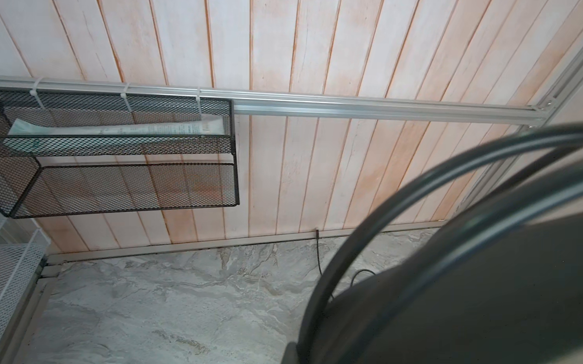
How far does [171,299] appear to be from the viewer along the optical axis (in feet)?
1.930

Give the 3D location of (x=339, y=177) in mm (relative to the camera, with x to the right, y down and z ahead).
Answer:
(127, -7, 687)

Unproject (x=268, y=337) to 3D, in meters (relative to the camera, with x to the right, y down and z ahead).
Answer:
(-0.048, 0.314, 0.548)

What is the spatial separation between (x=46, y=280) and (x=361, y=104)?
0.770 metres

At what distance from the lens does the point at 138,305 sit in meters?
0.573

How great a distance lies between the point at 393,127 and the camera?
0.624m

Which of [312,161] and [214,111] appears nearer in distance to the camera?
[214,111]

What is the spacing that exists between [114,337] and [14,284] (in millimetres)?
192

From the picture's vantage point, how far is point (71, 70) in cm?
44.1

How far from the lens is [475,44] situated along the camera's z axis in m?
0.530

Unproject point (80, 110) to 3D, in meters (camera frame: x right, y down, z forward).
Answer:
(-0.321, -0.100, 0.435)

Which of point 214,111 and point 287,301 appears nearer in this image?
point 214,111

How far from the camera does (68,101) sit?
422 millimetres

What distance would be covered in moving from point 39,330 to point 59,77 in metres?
0.449

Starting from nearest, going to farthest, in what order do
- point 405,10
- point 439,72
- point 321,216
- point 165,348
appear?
point 405,10 → point 165,348 → point 439,72 → point 321,216

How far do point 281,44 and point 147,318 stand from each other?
0.571m

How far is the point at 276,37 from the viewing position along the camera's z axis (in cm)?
46.7

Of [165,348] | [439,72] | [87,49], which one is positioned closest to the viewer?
[87,49]

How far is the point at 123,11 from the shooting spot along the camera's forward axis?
411 mm

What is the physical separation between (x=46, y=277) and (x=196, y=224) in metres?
0.331

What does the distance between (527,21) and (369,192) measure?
461 mm

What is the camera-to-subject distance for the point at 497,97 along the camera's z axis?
61.4 cm

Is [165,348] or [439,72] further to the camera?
[439,72]
